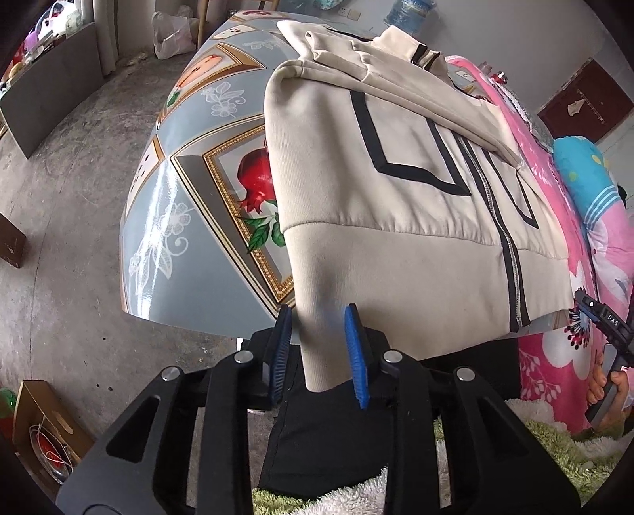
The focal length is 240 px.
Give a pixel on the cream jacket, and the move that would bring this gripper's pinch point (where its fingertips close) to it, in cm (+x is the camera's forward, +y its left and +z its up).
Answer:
(396, 198), offset (3.7, -5.7, 7.4)

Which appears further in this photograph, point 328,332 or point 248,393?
point 328,332

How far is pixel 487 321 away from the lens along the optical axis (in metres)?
0.167

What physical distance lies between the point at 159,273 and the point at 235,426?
10.2cm

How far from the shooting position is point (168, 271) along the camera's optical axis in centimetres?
11.7

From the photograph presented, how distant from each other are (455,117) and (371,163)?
214mm

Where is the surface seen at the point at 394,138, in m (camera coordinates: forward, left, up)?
(0.206, -0.072, 0.109)

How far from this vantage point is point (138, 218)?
134 mm

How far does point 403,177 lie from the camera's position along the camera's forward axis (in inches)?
7.26

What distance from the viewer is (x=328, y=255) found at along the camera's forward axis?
13.0cm

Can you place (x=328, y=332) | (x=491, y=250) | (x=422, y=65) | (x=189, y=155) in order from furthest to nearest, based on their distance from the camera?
(x=422, y=65) → (x=491, y=250) → (x=189, y=155) → (x=328, y=332)

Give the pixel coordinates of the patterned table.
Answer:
(190, 222)

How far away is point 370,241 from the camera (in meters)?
0.144

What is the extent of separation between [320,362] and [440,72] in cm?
57.8

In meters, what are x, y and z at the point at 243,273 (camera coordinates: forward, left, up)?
(0.128, 0.041, -0.012)

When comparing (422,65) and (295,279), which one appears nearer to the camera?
(295,279)

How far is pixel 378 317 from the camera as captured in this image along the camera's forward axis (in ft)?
0.441

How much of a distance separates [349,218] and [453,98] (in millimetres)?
383

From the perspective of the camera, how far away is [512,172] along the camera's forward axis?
322 millimetres
